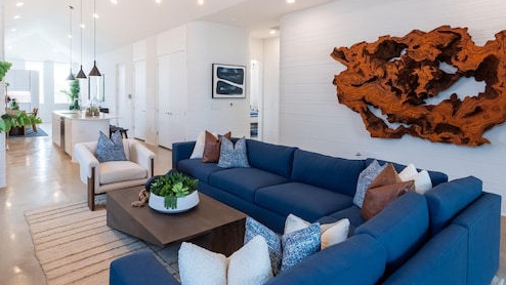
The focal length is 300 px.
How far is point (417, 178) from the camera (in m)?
2.137
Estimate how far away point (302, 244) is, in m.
1.246
